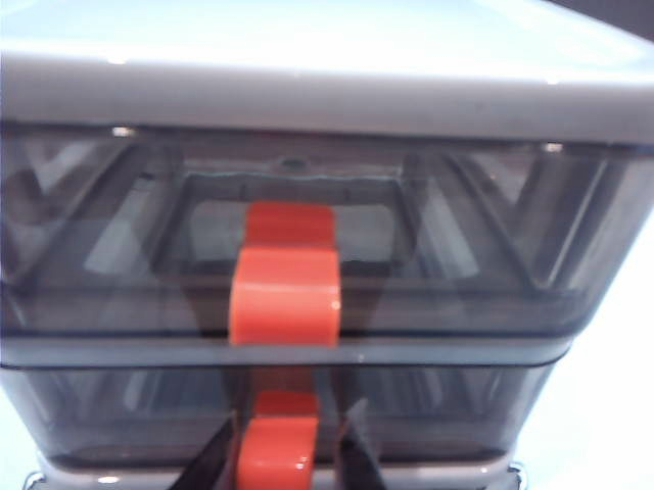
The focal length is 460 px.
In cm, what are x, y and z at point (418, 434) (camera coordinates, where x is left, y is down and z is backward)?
(-1.9, 4.4, -11.0)

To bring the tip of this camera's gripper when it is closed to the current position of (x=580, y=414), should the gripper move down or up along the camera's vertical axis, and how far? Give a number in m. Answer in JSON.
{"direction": "down", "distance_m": 0.038}

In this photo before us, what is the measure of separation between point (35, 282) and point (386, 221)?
6.0 cm

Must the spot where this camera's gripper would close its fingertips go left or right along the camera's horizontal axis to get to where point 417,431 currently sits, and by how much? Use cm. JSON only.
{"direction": "right", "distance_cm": 2.8}

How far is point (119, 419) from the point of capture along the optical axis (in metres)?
0.097

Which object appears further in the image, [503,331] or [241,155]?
[503,331]

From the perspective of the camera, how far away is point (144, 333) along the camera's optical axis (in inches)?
3.32

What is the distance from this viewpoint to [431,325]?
8.9 cm

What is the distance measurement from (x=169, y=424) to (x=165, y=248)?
0.044m

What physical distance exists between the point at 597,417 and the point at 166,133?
0.732 feet

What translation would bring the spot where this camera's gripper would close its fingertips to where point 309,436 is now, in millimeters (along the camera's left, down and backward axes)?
(-4, 1, -1)

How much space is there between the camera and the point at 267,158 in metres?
0.068

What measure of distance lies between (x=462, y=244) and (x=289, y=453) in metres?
0.053

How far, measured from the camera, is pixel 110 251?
7.6 centimetres

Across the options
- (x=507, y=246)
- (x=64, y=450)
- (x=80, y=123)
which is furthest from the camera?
(x=64, y=450)

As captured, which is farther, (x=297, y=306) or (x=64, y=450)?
(x=64, y=450)

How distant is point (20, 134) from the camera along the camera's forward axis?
63 mm

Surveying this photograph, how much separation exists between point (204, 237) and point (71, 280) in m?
0.024

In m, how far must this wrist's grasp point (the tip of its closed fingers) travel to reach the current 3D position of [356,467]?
0.019

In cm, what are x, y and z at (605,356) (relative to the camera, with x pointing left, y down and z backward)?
(-13.9, 5.7, -24.1)

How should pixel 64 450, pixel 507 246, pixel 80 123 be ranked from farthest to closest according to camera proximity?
pixel 64 450, pixel 507 246, pixel 80 123

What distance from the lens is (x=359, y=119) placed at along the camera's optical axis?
0.064m

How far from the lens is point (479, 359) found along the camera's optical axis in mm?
93

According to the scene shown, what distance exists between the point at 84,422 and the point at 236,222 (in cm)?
5.9

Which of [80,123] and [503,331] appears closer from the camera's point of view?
[80,123]

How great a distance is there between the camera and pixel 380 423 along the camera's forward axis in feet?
0.350

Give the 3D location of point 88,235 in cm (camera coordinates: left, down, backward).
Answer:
(4.0, -0.2, -7.4)
